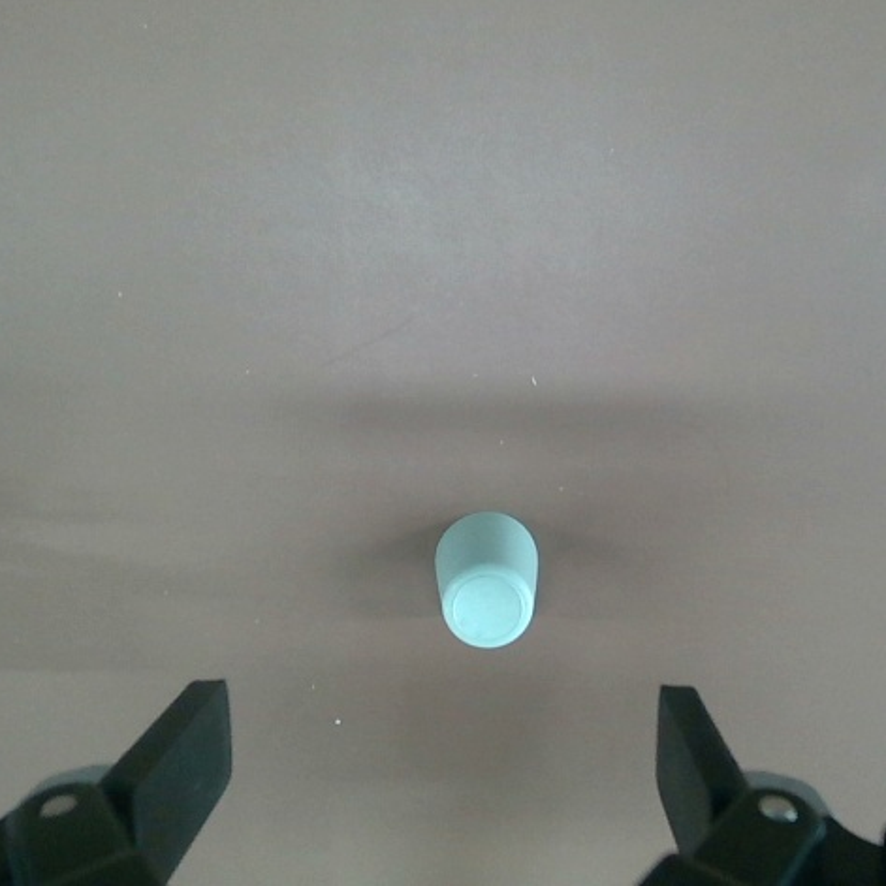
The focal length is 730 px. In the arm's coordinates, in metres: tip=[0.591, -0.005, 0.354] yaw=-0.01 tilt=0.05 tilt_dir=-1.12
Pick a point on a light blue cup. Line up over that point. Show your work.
Light blue cup: at (484, 552)
Where the gripper would land: (469, 443)
Gap right in the image ≈ 0.010 m
Gap up in the image ≈ -0.060 m
Image right, in the arm's axes = (cos(yaw), sin(yaw)) = (cos(-0.01), sin(-0.01)) = (1.000, -0.010)
Image up, in the arm's axes = (-sin(yaw), cos(yaw)) = (0.010, 1.000)
Move = gap right × image right + gap up × image up = 0.010 × (1.000, -0.010) + (-0.060) × (0.010, 1.000) = (0.009, -0.060) m
Goal = tip + move = (0.591, -0.005) + (0.009, -0.060) = (0.600, -0.065) m
Length of the move = √(0.009² + (-0.060)²) = 0.061 m
Already lined up (within 0.02 m)? 0.061 ≥ 0.02, so no
